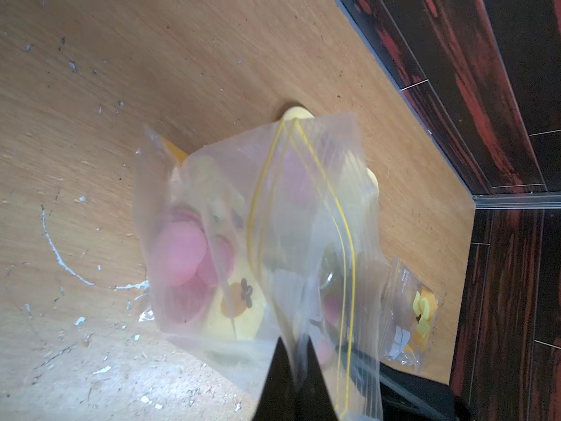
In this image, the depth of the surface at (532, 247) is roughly 0.609 meters.
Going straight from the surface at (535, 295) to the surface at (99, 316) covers 0.891 meters.
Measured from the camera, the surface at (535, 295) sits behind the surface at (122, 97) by 0.357 meters.
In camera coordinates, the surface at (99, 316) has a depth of 0.205 meters.
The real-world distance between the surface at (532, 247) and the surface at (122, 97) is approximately 0.929 meters.
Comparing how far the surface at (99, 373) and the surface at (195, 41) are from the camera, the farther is the surface at (195, 41).
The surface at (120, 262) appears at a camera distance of 0.214 meters.
